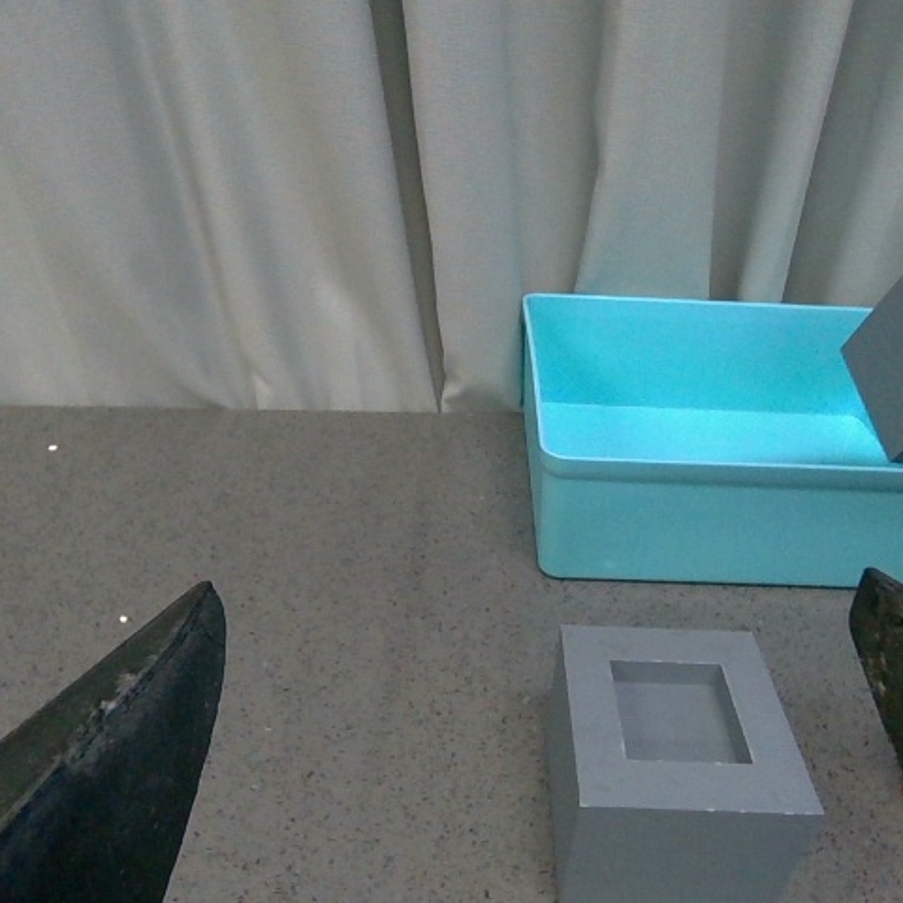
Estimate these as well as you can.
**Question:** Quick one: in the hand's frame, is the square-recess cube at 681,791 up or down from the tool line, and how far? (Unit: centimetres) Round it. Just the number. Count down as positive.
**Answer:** 18

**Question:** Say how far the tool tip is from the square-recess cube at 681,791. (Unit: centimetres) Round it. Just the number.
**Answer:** 22

